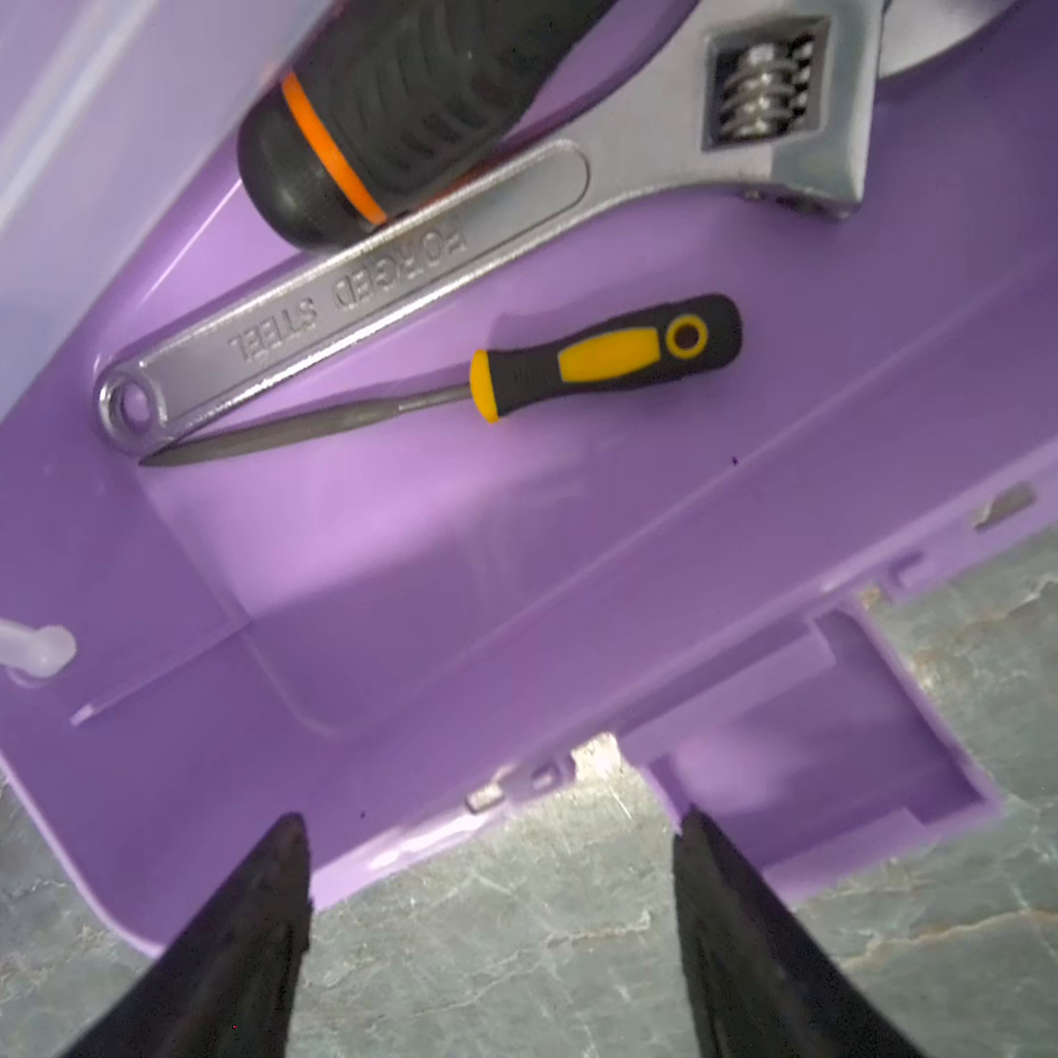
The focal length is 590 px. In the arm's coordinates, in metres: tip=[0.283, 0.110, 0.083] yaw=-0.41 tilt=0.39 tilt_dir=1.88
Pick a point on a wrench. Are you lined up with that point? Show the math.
Wrench: pixel (463, 248)
Where the gripper would land: (499, 828)
Offset right in the picture ≈ -0.025 m
Offset up in the picture ≈ 0.101 m
Picture right, in the arm's axes = (cos(yaw), sin(yaw)) = (cos(-0.41), sin(-0.41)) = (0.917, -0.399)
Picture up, in the arm's axes = (-sin(yaw), cos(yaw)) = (0.399, 0.917)
Move = offset right * picture right + offset up * picture up = -0.025 * (0.917, -0.399) + 0.101 * (0.399, 0.917) = (0.017, 0.103) m
Goal = tip + move = (0.283, 0.110) + (0.017, 0.103) = (0.300, 0.213) m
Distance to move = sqrt(0.017^2 + 0.103^2) = 0.104 m
Lined up (within 0.02 m)? 0.104 >= 0.02, so no
